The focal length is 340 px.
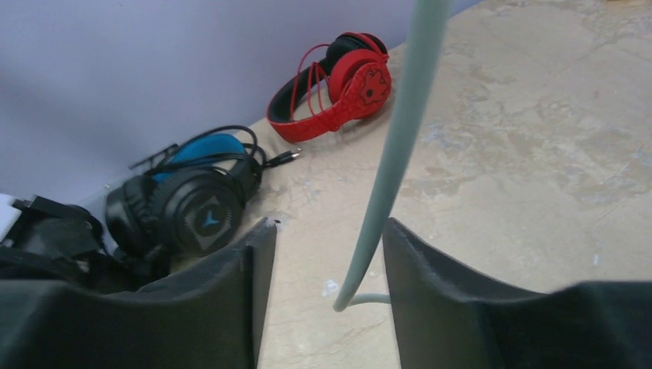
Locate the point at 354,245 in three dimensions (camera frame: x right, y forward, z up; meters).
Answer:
(0.022, 0.334, -0.055)

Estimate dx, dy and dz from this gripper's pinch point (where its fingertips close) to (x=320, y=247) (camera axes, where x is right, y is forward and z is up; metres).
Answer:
(-0.011, 0.199, -0.044)

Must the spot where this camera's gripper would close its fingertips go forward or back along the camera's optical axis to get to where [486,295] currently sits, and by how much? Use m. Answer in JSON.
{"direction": "back", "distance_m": 0.085}

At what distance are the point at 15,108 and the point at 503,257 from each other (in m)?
0.66

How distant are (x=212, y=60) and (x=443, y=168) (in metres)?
0.39

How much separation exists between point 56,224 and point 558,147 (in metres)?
0.48

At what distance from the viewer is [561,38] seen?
0.41m

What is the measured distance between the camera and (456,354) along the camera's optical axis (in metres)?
0.06

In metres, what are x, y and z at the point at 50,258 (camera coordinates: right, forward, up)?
(-0.243, 0.285, -0.059)

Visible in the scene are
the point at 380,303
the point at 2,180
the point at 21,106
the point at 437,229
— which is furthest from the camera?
the point at 2,180

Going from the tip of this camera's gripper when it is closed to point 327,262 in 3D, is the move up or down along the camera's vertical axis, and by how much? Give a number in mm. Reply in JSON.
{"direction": "down", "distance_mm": 57}

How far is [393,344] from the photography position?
0.863 ft

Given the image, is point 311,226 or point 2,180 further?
point 2,180

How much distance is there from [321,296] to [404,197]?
131 millimetres

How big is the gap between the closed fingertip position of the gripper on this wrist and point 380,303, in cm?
16.7

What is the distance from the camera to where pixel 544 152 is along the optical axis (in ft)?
1.05

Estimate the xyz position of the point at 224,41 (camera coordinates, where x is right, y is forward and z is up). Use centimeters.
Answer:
(-16.5, 50.6, 22.6)

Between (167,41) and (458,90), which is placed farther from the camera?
(167,41)

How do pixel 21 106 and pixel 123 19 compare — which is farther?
pixel 21 106

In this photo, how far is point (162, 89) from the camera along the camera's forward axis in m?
0.53

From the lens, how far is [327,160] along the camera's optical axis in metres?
0.43

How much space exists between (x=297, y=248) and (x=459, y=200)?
17.3 centimetres

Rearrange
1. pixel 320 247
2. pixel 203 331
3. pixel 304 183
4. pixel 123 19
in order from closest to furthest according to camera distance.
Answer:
pixel 203 331
pixel 320 247
pixel 304 183
pixel 123 19

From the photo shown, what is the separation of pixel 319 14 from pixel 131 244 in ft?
1.38

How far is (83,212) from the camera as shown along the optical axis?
0.33m

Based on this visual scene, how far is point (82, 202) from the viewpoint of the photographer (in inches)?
22.98

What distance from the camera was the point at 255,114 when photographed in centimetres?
59.5
